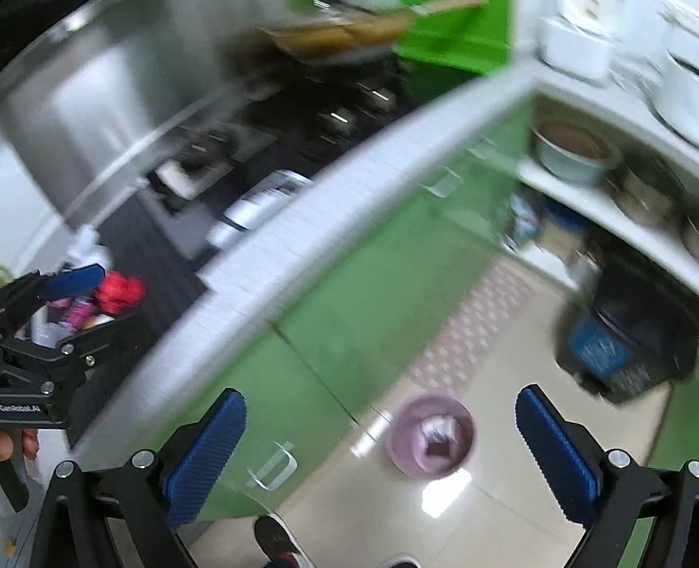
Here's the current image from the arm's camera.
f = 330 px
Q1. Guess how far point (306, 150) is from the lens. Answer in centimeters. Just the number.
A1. 47.1

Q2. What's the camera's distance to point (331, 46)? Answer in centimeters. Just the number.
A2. 49.7

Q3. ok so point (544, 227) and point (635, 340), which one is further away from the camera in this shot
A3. point (544, 227)

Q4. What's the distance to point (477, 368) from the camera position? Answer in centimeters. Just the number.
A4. 100.1

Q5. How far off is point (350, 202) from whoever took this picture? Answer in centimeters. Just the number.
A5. 38.9

